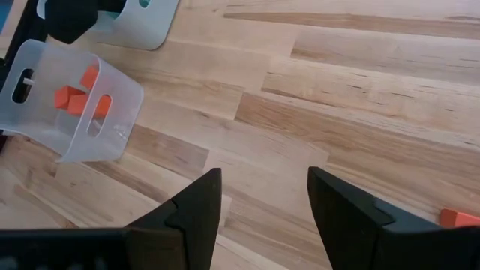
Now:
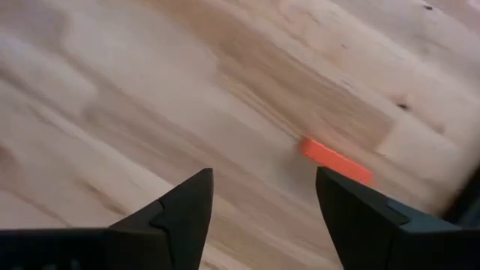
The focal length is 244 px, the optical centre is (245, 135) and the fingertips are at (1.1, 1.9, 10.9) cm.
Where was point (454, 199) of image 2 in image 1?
out of view
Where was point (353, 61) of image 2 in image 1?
[467, 120]
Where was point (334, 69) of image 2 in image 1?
[448, 133]
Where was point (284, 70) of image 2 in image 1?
[392, 147]
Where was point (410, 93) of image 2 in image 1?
out of view
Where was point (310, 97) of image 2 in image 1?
[431, 165]
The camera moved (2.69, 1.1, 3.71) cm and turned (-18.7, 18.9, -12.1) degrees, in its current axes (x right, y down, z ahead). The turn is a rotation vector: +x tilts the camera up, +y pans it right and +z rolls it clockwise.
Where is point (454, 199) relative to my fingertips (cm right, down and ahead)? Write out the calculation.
Same point in image 1: out of view, so can't triangulate
Estimated depth ≈ 23.5 cm
Right of the camera ≈ 20.4 cm
Down from the camera ≈ 6.2 cm
Offset = (right, down, depth) - fingertips = (20.4, 6.2, 23.5) - (1.1, 1.9, 10.9) = (19.3, 4.3, 12.6) cm
Between the fingers? no
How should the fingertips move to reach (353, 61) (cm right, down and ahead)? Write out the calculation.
Same point in image 1: (467, 120)
Lens distortion: small, but the shift is too small to rely on once the turn is undone
Estimated depth ≈ 22.4 cm
Right of the camera = (x - centre x) * depth / focal length = (353 - 245) * 22.4 / 244 = 9.9 cm
Down from the camera = (y - centre y) * depth / focal length = (61 - 135) * 22.4 / 244 = -6.8 cm
Offset = (right, down, depth) - fingertips = (9.9, -6.8, 22.4) - (1.1, 1.9, 10.9) = (8.8, -8.7, 11.5) cm
Between the fingers? no
